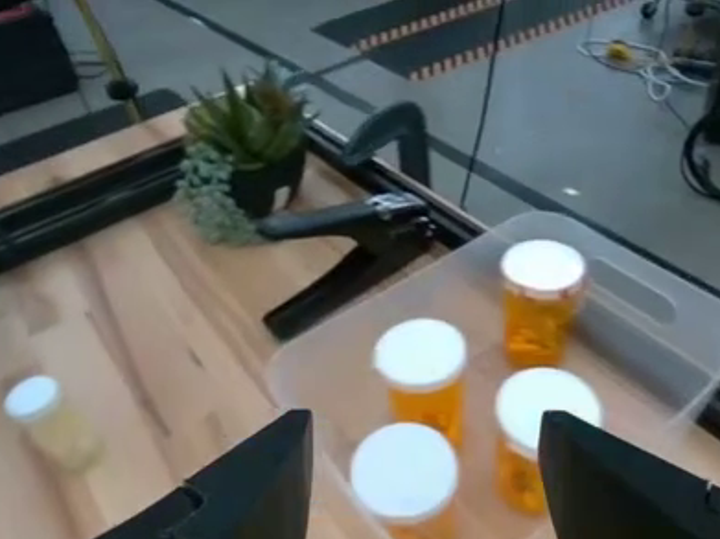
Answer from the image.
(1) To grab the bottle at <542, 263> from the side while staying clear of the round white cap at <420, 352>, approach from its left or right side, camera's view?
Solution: right
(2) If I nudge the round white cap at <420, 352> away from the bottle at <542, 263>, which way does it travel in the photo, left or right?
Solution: left
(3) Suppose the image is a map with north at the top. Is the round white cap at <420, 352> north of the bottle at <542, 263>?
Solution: no
